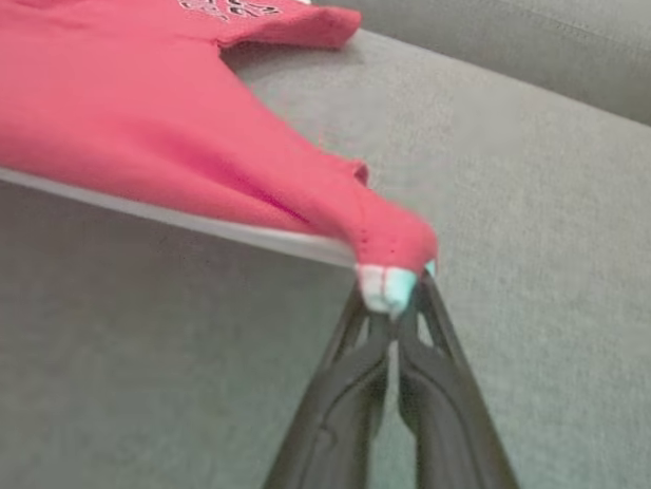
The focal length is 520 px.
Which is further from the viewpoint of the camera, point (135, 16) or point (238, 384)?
point (135, 16)

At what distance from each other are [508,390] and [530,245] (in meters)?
0.070

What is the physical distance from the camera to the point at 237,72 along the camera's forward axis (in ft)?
0.878

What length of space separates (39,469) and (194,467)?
0.042 meters

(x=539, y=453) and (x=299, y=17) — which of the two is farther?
(x=299, y=17)

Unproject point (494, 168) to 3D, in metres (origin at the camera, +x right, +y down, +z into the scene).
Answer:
(0.083, -0.037, 0.248)

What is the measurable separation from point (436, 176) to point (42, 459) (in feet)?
0.590

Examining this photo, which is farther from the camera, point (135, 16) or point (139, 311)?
point (135, 16)

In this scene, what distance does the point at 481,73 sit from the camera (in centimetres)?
31.2

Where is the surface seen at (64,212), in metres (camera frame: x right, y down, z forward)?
(-0.095, -0.012, 0.203)

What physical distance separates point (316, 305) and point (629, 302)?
132 millimetres

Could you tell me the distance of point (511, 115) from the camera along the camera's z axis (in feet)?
0.932

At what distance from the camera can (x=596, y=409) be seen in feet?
0.578

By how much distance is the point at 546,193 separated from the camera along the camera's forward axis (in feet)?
0.792

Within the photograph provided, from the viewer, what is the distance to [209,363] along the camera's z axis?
17.3cm

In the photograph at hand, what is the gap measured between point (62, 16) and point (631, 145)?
0.305m

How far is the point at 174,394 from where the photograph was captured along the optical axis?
16.7cm

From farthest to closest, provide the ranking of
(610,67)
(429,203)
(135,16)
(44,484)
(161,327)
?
(610,67) → (135,16) → (429,203) → (161,327) → (44,484)

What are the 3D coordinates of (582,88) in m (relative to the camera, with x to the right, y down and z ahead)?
(0.242, -0.147, 0.463)

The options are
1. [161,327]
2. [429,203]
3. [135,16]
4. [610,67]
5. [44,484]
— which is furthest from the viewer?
[610,67]

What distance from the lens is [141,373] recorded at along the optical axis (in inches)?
6.69

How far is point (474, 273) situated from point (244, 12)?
18.8 cm

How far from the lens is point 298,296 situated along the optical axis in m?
0.190
